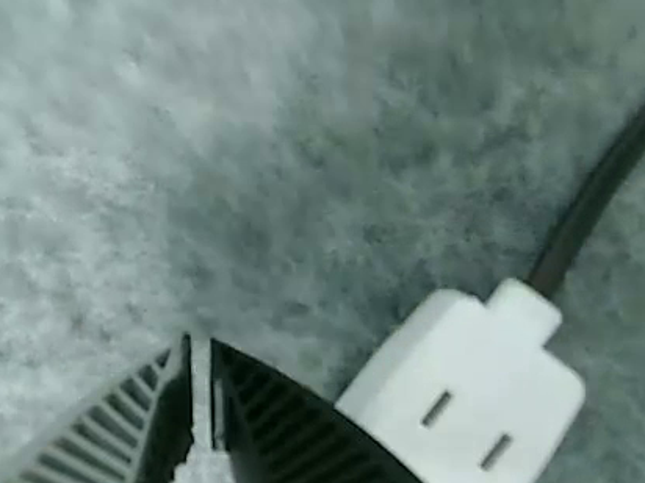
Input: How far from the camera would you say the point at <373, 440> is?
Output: 96mm.
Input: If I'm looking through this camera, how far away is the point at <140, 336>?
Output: 129mm.
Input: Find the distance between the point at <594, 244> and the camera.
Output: 133mm.
